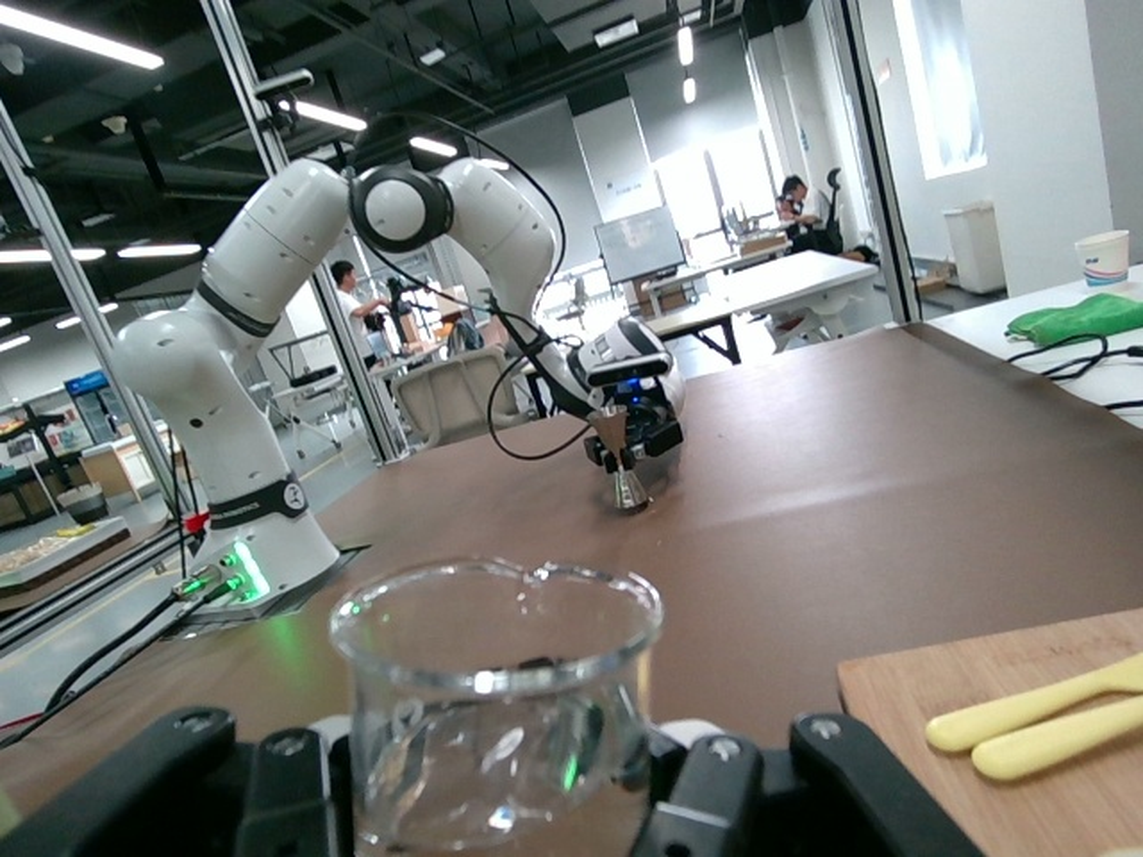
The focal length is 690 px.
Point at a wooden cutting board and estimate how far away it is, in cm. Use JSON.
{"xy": [1081, 807], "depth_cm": 29.3}
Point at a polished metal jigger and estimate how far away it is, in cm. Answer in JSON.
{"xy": [609, 420], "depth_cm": 83.3}
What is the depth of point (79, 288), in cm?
164.0
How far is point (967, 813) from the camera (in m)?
0.30
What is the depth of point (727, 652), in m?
0.51
